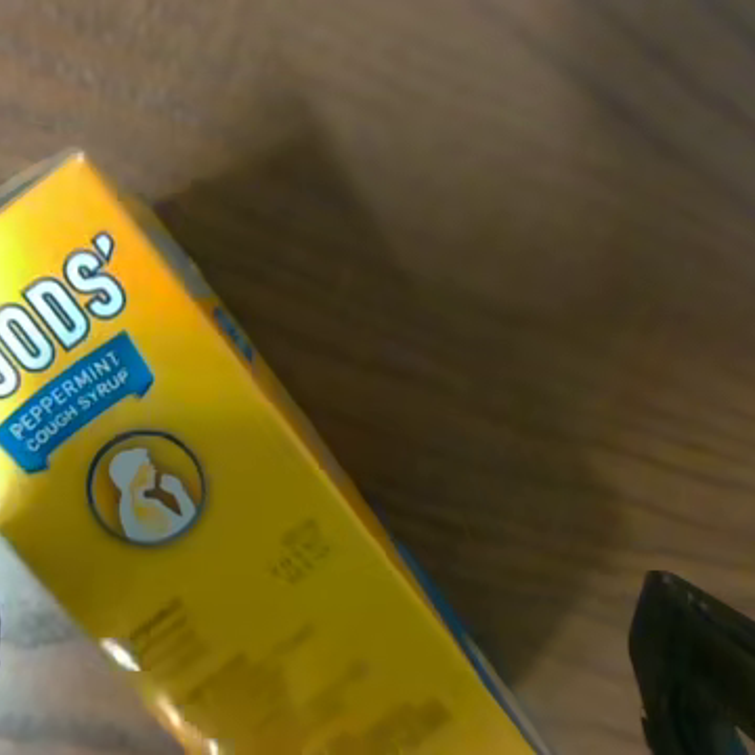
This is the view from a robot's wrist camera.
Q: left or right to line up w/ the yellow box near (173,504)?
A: left
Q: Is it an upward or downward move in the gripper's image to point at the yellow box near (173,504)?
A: up
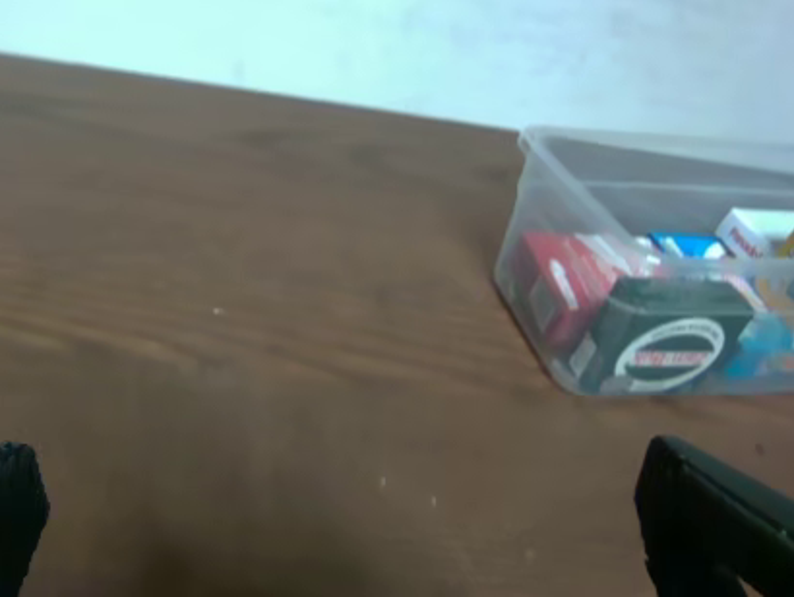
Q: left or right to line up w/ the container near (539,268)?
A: right
